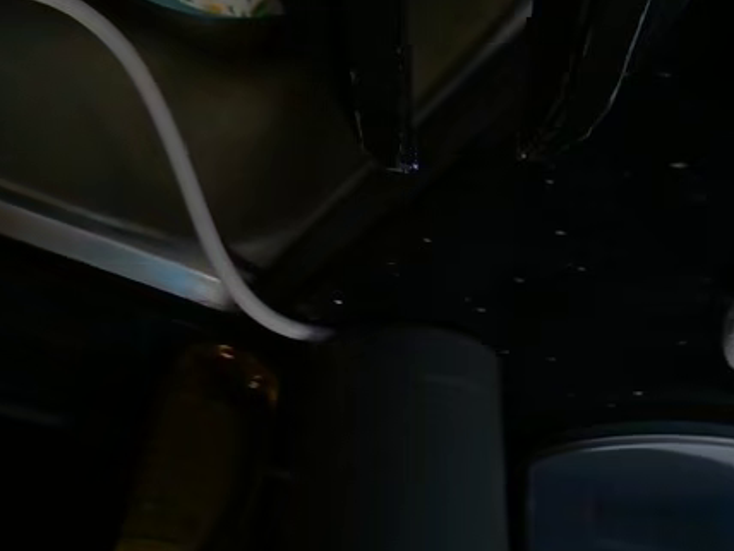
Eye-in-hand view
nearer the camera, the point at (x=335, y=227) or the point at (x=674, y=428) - The point at (x=335, y=227)
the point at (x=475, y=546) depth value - 342 mm
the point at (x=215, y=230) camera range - 412 mm
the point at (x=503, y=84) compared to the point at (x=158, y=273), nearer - The point at (x=503, y=84)
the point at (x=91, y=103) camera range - 415 mm
